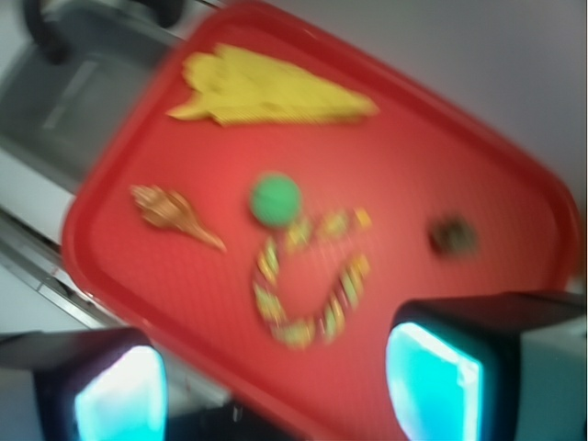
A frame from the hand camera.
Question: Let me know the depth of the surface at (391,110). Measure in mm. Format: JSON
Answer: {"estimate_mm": 263}

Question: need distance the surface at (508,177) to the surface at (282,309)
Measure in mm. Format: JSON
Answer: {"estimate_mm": 230}

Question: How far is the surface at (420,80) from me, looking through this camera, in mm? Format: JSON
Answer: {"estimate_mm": 268}

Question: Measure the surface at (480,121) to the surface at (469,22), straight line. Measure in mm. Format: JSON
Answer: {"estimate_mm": 112}

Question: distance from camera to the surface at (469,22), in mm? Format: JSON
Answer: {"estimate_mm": 277}

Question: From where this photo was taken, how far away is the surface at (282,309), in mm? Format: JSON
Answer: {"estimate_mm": 237}

